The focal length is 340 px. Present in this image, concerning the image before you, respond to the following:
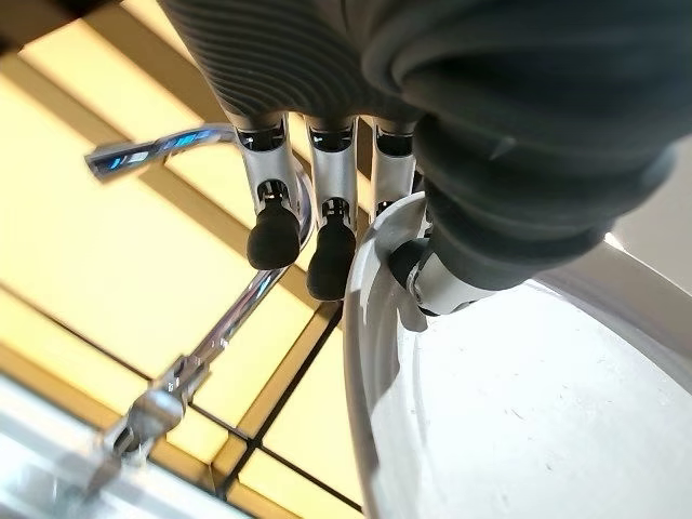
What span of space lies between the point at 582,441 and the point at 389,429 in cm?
9.4

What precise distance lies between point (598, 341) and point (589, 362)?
0.018m

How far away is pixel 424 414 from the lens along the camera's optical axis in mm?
114

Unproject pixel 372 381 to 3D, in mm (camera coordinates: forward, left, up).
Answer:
(95, -5, -29)

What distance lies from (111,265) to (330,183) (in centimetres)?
47.6

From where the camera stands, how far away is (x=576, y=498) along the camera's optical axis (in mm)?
120

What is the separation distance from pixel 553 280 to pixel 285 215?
14.5 cm

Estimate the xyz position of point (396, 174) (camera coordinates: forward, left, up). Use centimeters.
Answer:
(13.5, -1.7, 4.2)

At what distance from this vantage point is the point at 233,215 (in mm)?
547

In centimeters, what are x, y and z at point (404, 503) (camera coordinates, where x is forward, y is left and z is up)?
(9.3, -1.4, -6.2)

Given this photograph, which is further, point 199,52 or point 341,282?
point 341,282

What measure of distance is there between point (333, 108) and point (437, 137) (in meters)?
0.042

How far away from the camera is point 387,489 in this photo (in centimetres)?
8.2

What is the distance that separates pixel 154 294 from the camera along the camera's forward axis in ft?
1.622

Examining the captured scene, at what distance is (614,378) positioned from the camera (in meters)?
0.161

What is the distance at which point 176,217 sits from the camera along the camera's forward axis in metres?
0.518

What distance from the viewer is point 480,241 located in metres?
0.068

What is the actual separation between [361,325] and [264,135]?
7.3 centimetres

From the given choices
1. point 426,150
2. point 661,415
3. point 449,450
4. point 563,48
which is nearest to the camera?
point 563,48

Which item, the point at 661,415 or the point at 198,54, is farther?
the point at 661,415

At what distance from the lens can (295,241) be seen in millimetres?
131

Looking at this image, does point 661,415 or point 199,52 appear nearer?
point 199,52

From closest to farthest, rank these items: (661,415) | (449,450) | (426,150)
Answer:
(426,150), (449,450), (661,415)
